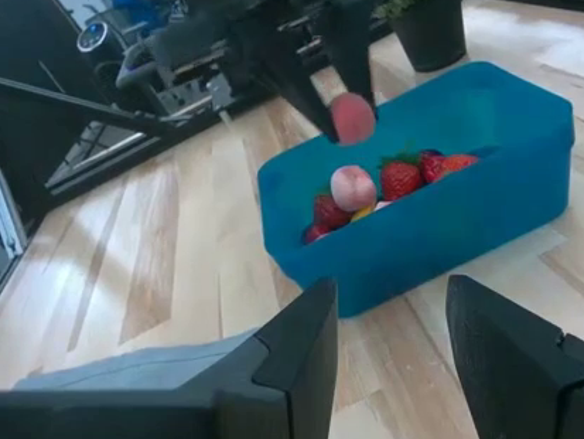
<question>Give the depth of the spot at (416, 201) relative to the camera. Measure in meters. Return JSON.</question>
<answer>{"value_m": 0.238}</answer>
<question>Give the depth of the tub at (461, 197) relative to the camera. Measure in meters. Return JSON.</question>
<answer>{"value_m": 0.240}</answer>
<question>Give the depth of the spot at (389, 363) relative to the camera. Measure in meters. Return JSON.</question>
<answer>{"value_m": 0.245}</answer>
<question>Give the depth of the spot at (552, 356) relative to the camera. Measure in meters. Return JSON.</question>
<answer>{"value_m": 0.062}</answer>
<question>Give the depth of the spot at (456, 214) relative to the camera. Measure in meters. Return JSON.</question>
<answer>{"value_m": 0.247}</answer>
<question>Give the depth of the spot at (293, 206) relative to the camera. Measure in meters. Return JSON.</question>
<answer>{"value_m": 0.351}</answer>
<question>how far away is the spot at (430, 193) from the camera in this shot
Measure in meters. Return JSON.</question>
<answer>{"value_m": 0.236}</answer>
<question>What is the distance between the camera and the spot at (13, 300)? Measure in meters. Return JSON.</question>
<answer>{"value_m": 0.541}</answer>
